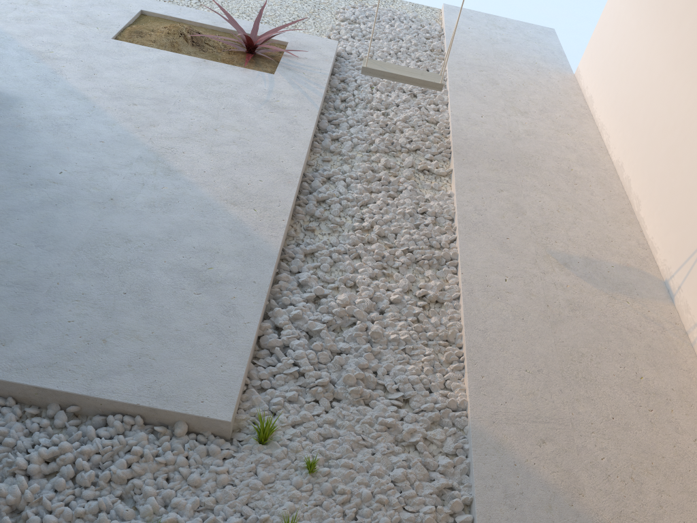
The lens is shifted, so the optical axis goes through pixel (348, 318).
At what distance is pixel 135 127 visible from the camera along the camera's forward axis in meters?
3.06

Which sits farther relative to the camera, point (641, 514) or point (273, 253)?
point (273, 253)

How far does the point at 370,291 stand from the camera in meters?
2.59

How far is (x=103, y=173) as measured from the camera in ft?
8.99

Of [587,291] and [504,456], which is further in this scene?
[587,291]

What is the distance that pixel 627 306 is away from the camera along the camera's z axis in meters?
2.85

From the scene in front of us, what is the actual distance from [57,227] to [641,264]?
9.15 feet

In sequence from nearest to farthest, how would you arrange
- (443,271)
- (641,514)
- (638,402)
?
(641,514) < (638,402) < (443,271)

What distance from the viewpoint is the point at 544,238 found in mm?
3133

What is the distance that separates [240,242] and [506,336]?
120cm

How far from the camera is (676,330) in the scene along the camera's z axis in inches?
110

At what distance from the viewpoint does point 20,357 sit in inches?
77.5

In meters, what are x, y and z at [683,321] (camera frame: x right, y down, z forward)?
(1.58, 0.01, 2.83)

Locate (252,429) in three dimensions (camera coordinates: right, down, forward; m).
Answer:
(-0.32, 0.38, 2.03)

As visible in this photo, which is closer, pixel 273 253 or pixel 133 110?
pixel 273 253

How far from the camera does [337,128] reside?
3663mm

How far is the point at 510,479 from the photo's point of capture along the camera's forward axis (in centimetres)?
205

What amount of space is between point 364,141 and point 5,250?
206 cm

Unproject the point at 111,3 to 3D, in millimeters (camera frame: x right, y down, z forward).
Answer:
(-1607, -2136, 4082)

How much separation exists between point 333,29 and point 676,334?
345 centimetres

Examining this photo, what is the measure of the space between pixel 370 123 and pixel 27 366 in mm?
2525

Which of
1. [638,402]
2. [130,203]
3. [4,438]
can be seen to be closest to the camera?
[4,438]

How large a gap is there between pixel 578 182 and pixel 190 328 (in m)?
2.57
